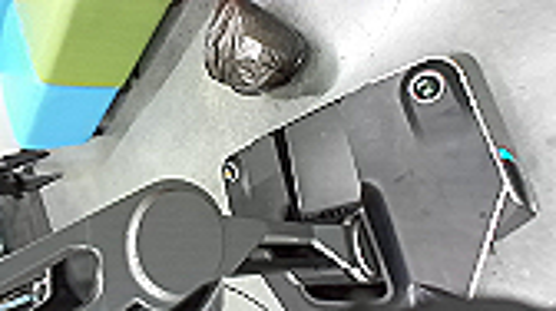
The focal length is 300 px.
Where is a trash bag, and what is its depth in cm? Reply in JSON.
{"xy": [256, 51], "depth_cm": 81.9}
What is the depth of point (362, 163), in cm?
59.5
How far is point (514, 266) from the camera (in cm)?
68.8
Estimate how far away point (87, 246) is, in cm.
29.3
